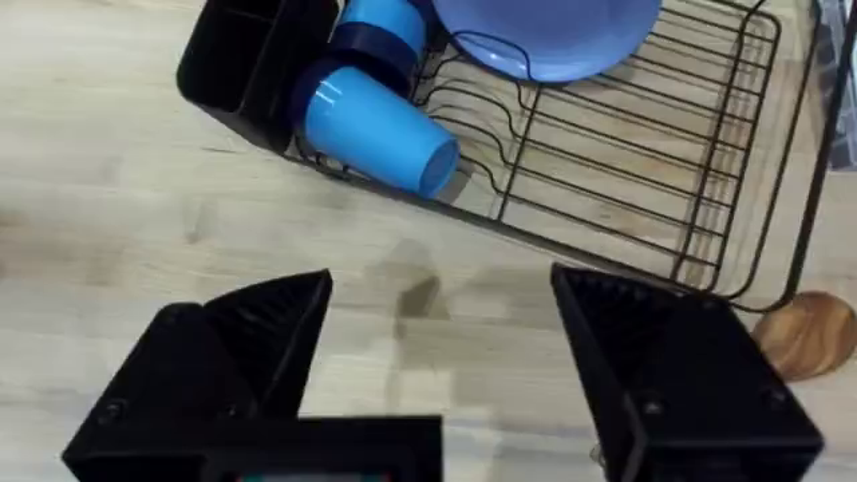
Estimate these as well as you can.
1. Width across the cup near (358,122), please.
~2.5 in
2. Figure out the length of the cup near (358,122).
~5.3 in
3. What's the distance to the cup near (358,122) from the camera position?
~14.1 in
